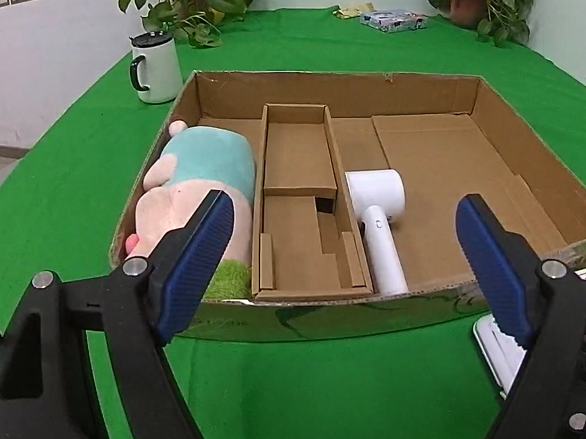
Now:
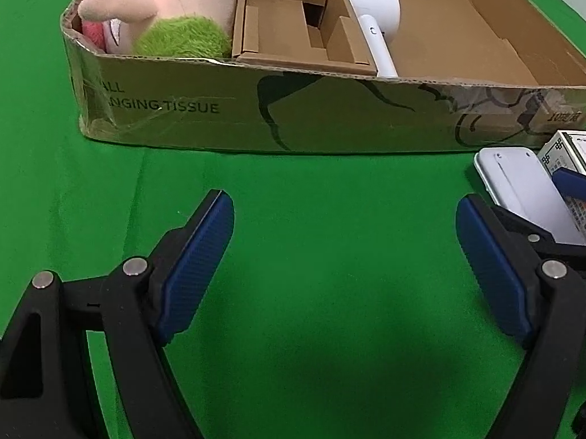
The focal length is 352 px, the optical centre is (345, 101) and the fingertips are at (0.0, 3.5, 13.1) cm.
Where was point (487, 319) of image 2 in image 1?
out of view
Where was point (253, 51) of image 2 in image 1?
[268, 288]
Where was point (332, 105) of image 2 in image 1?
[338, 317]
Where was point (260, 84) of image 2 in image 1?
[277, 312]
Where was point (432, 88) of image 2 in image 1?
[421, 296]
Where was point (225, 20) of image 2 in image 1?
[244, 251]
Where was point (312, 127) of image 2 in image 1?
[325, 329]
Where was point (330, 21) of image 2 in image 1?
[340, 216]
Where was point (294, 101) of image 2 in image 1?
[307, 318]
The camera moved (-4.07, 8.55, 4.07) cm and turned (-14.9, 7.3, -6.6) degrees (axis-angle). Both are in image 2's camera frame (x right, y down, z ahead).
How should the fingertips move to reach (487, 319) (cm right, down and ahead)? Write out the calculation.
In image 1: out of view, so can't triangulate
Estimated depth ≈ 16.7 cm
Right of the camera ≈ 8.4 cm
Down from the camera ≈ 12.9 cm
Offset = (right, down, depth) - fingertips = (8.4, 12.9, 16.7) - (0.0, 3.5, 13.1) = (8.4, 9.4, 3.6) cm
Would the fingertips close on that exact spot? no
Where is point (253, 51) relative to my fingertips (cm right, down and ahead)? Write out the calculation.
In image 1: (268, 288)
Lens distortion: too large to triangulate
Estimated depth ≈ 18.0 cm
Right of the camera ≈ -4.9 cm
Down from the camera ≈ -2.6 cm
Offset = (right, down, depth) - fingertips = (-4.9, -2.6, 18.0) - (0.0, 3.5, 13.1) = (-4.9, -6.1, 4.9) cm
Would the fingertips close on that exact spot? no
